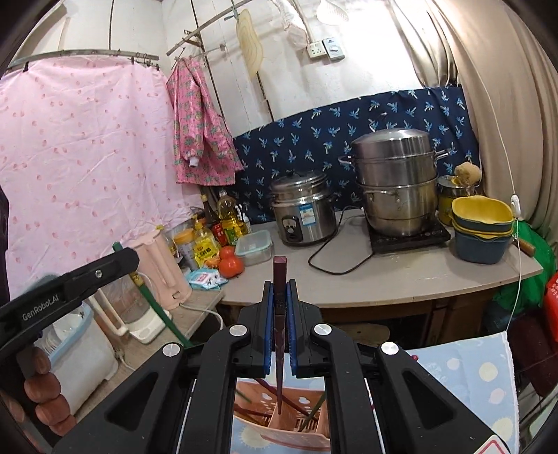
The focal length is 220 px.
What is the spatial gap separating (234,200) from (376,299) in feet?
2.35

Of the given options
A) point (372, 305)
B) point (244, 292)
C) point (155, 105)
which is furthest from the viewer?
point (155, 105)

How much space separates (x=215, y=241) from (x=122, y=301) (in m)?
0.48

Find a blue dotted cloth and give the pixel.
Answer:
(470, 370)

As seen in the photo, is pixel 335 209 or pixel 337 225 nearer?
pixel 337 225

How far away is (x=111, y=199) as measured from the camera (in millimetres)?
648

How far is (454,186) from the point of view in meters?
0.58

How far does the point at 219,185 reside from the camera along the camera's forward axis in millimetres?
1153

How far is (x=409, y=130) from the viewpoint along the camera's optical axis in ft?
1.61

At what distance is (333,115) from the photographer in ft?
2.71

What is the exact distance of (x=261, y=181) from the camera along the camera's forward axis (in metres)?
1.10

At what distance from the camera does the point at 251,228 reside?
47.80 inches

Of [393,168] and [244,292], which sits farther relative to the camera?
[244,292]

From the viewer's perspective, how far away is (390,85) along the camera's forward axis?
762 mm

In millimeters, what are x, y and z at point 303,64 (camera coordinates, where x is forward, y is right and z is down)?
(838, 115, -860)

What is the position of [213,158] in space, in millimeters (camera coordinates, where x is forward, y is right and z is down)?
(1014, -340, -385)

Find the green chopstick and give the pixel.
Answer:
[157, 308]

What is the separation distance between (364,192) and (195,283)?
655 millimetres

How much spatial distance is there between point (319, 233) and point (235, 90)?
91.5cm

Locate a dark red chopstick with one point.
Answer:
(279, 275)
